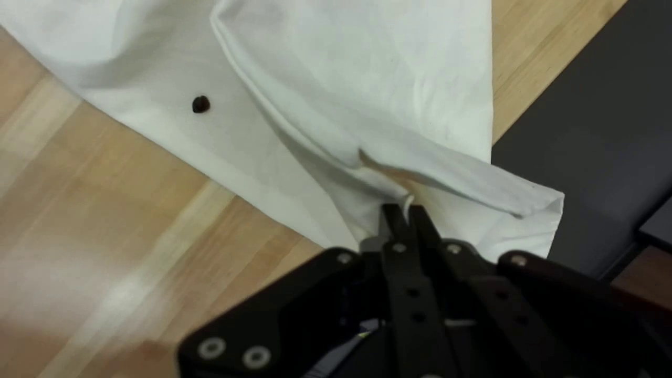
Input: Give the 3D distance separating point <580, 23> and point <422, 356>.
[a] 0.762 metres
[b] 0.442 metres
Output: b
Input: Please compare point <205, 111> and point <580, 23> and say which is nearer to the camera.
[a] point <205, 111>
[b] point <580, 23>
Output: a
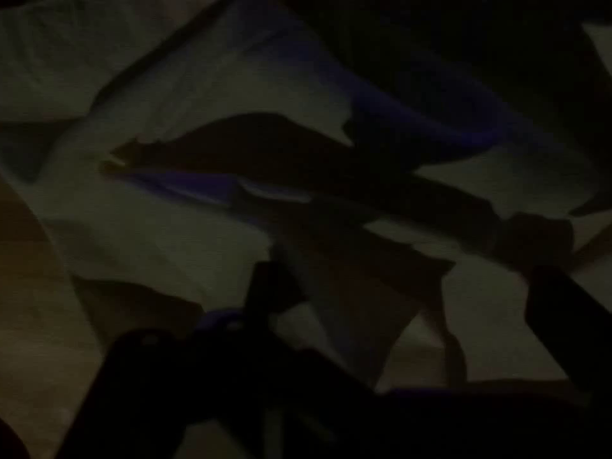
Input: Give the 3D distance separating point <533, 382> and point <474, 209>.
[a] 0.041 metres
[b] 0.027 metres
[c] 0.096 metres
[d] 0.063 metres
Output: c
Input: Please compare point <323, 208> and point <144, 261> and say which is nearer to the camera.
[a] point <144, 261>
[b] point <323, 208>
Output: b
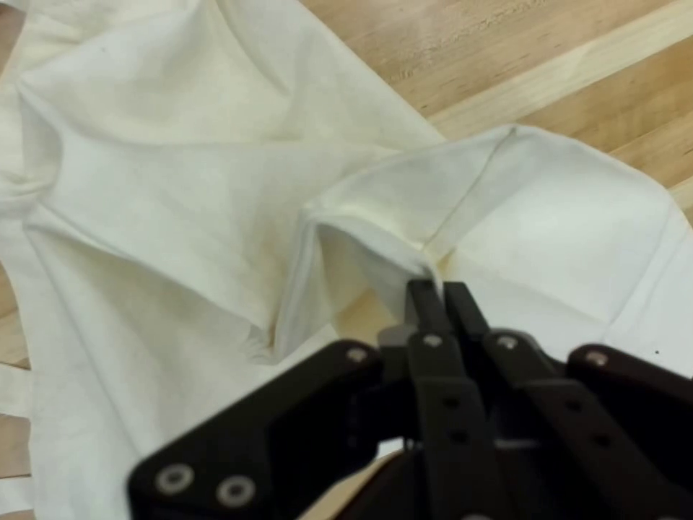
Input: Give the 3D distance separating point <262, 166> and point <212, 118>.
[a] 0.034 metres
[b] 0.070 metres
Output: a
